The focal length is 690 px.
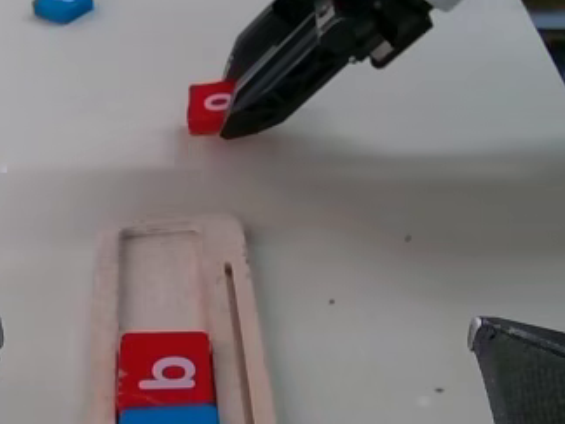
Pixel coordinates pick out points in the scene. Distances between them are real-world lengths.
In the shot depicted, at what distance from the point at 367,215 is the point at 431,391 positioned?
8.9 cm

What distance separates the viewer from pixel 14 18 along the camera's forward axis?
43.1 centimetres

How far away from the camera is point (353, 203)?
0.297 meters

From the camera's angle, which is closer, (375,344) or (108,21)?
(375,344)

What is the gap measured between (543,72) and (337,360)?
0.770 ft

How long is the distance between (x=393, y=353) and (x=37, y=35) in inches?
11.81

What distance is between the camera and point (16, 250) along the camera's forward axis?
261 millimetres

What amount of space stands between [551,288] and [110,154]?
192 mm

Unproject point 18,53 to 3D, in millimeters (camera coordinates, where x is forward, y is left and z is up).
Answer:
(395, 154, 93)

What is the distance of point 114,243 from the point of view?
26.3cm

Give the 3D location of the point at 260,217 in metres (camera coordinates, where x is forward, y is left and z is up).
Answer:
(0.286, 0.009, -0.003)

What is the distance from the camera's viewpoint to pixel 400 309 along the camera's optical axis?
0.821 feet

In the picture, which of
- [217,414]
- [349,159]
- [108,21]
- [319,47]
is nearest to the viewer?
[217,414]

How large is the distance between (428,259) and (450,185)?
50 millimetres

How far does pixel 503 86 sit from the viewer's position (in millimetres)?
380

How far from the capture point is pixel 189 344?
21.9 cm

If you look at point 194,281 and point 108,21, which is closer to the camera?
point 194,281

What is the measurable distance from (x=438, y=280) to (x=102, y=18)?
11.10 inches

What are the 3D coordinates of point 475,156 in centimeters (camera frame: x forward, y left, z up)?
(32.9, -8.5, 2.4)

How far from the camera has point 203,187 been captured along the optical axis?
0.984ft

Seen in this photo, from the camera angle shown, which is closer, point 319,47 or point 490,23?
point 319,47

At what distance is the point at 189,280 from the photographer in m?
0.252

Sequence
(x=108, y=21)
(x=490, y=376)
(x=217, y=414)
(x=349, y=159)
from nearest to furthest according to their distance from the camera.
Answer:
(x=490, y=376), (x=217, y=414), (x=349, y=159), (x=108, y=21)
